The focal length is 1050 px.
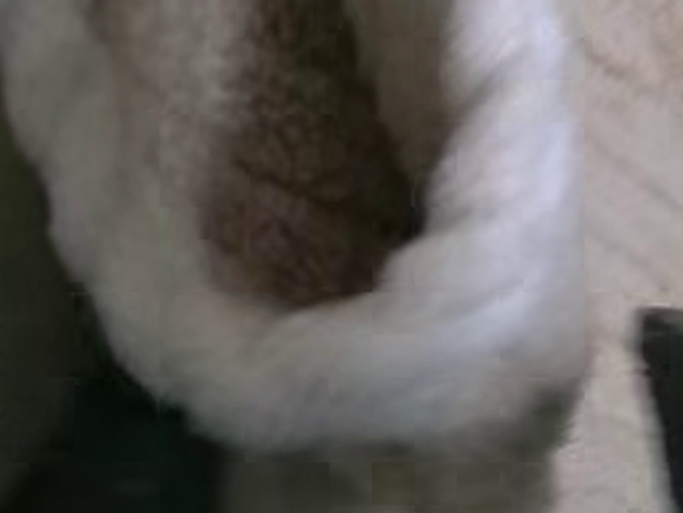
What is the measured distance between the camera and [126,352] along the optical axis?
0.256ft

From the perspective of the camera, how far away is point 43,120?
0.08m

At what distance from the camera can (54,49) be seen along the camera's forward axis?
3.19 inches

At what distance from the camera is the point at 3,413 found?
0.08 meters

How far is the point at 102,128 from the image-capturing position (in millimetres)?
80

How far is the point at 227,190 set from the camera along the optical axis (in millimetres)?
84

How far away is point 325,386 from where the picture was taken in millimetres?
71
